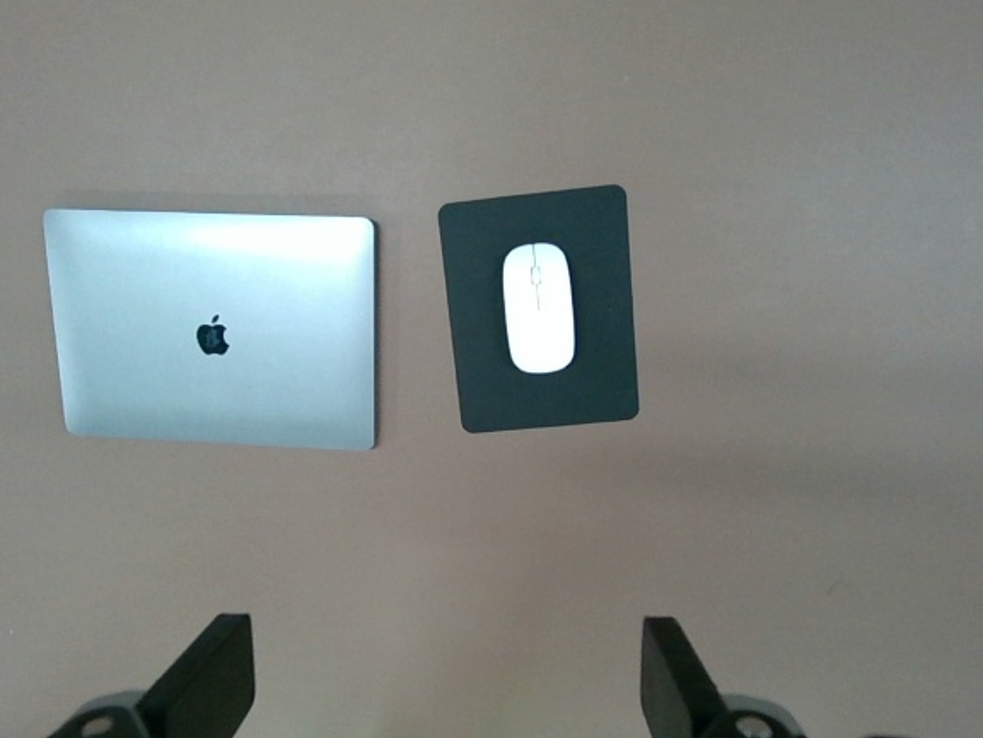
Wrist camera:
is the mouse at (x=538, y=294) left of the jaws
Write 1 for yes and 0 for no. 0
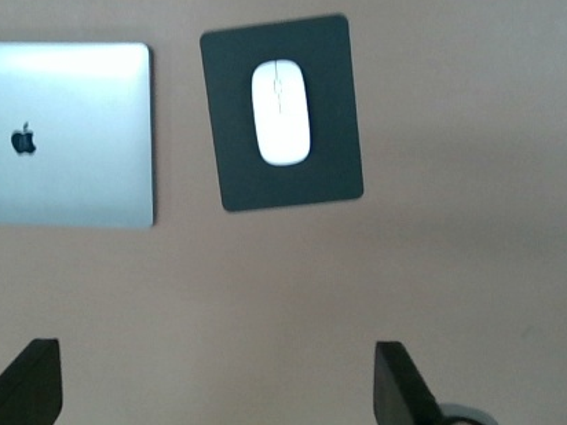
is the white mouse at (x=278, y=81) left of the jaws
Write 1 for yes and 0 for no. 0
